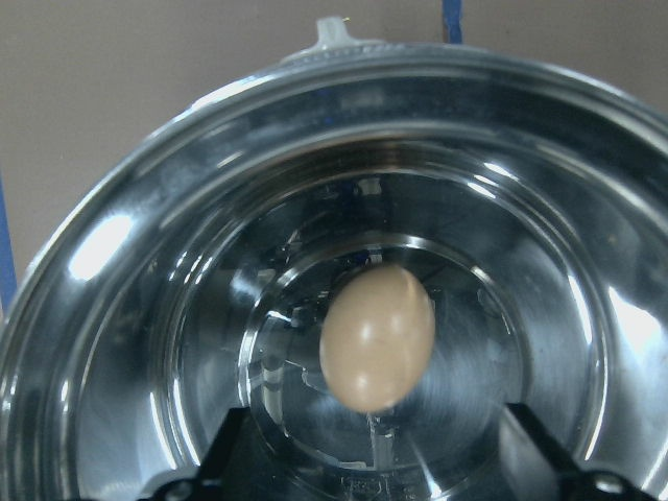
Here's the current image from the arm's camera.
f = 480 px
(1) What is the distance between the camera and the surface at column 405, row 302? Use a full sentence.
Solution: The surface at column 405, row 302 appears at a camera distance of 200mm.
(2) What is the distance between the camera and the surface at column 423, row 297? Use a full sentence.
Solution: The surface at column 423, row 297 appears at a camera distance of 208mm.
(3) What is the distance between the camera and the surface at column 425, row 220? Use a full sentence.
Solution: The surface at column 425, row 220 appears at a camera distance of 206mm.
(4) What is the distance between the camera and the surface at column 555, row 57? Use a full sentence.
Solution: The surface at column 555, row 57 appears at a camera distance of 244mm.
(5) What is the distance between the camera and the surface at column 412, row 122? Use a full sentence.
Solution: The surface at column 412, row 122 appears at a camera distance of 139mm.
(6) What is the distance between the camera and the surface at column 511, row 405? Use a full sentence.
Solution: The surface at column 511, row 405 appears at a camera distance of 145mm.
